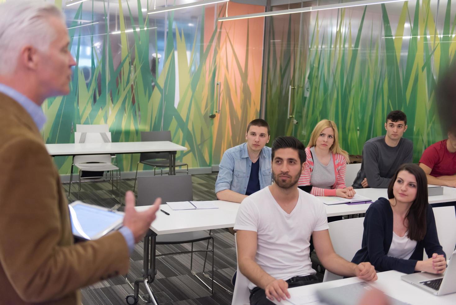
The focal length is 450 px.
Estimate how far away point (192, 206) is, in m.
3.357
